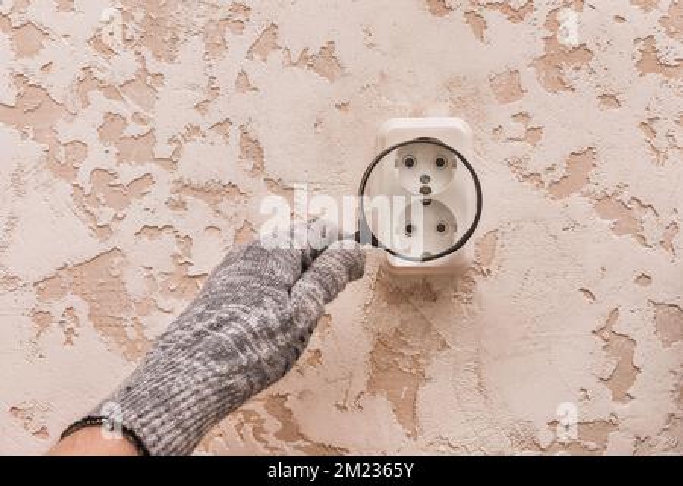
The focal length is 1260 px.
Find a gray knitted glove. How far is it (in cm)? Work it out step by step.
Pixel: (228, 342)
Edge pixels: (67, 430), (346, 242)
Size in the image = √((346 − 67)² + (430 − 242)²) = 336 px
Physical size ≈ 18.9 cm
Distance = focal length × physical size / size in the image = 1260 × 18.9 / 336 = 70.9 cm
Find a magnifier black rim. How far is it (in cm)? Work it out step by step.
Pixel: (477, 190)
Edge pixels: (361, 179), (480, 217)
Size in the image = √((480 − 361)² + (217 − 179)²) = 125 px
Physical size ≈ 7.7 cm
Distance = focal length × physical size / size in the image = 1260 × 7.7 / 125 = 77.6 cm
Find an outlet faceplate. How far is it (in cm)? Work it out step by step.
Pixel: (437, 189)
Edge pixels: (425, 119), (434, 272)
Size in the image = √((434 − 425)² + (272 − 119)²) = 153 px
Physical size ≈ 9.9 cm
Distance = focal length × physical size / size in the image = 1260 × 9.9 / 153 = 81.5 cm
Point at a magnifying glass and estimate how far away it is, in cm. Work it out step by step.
Pixel: (419, 201)
Edge pixels: (355, 234), (475, 172)
Size in the image = √((475 − 355)² + (234 − 172)²) = 135 px
Physical size ≈ 8.7 cm
Distance = focal length × physical size / size in the image = 1260 × 8.7 / 135 = 81.2 cm
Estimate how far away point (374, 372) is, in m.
0.83
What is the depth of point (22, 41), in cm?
83.6
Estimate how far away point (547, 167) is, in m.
0.83
